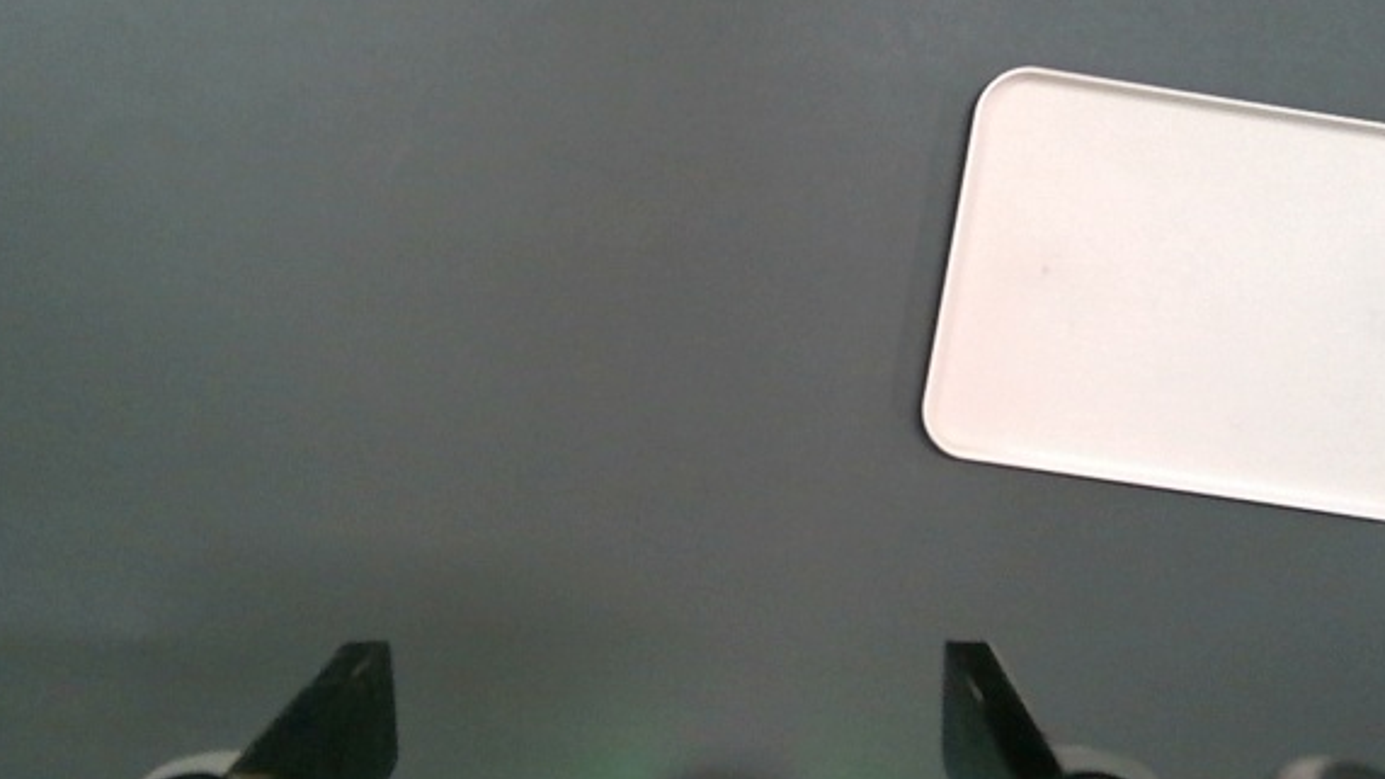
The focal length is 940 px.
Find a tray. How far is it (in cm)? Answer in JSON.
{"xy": [1216, 297], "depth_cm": 62.2}
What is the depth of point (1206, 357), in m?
0.63
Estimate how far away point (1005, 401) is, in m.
0.63
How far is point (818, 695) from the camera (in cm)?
65.6
